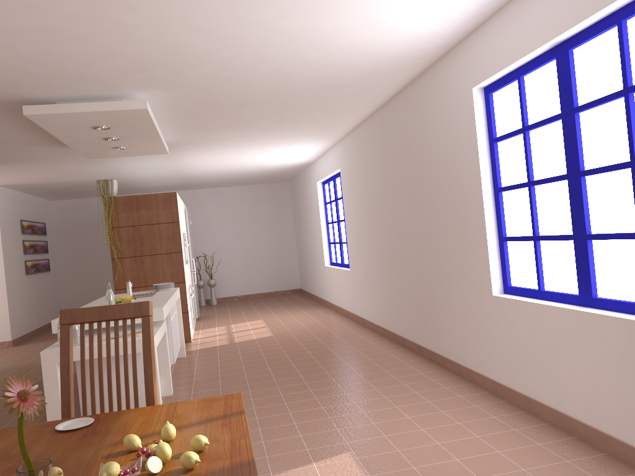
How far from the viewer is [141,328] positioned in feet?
14.2

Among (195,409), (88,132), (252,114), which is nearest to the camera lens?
(195,409)

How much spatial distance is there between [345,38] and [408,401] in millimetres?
2529

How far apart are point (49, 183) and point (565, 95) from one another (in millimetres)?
8158

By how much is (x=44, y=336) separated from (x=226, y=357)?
4880 mm

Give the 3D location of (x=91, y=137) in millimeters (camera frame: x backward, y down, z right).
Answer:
(-5145, -937, -2115)

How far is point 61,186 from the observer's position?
368 inches

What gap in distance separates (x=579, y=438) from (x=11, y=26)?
12.3ft

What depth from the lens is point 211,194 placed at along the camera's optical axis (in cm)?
1199

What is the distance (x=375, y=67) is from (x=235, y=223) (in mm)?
8179

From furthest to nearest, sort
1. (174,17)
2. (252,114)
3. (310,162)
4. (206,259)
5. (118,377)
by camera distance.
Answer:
(206,259), (310,162), (252,114), (174,17), (118,377)

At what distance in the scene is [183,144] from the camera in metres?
6.63

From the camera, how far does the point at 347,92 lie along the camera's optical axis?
4.95 metres

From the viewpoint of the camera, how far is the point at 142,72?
12.7ft

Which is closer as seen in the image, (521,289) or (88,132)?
(521,289)

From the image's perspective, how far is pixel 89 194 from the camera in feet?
36.0

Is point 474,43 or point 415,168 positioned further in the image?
point 415,168

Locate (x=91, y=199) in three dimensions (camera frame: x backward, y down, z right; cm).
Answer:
(-1152, -80, -473)

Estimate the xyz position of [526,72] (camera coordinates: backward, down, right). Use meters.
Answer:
(-3.29, -0.99, 1.25)

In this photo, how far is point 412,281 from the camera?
530 centimetres

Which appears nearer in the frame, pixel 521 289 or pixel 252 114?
pixel 521 289

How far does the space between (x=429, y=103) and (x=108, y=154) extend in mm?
3592

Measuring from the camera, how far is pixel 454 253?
4.31 meters
